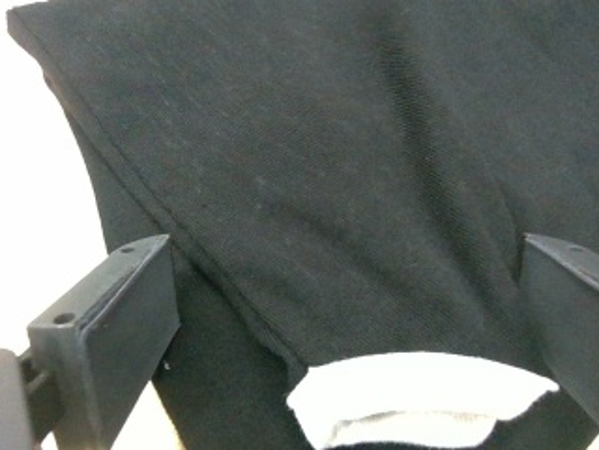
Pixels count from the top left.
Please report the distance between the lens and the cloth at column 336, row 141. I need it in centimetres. I'd say 14.0cm.
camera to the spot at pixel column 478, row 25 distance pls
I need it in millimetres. Estimated at 171mm.
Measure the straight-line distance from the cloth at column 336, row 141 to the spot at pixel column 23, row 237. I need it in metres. Roughly 0.108m in a straight line.
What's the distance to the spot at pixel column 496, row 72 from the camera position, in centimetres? Roughly 16.4cm.
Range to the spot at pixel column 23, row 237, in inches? The spot at pixel column 23, row 237 sits about 5.3in away.
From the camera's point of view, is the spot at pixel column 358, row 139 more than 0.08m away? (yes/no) Yes
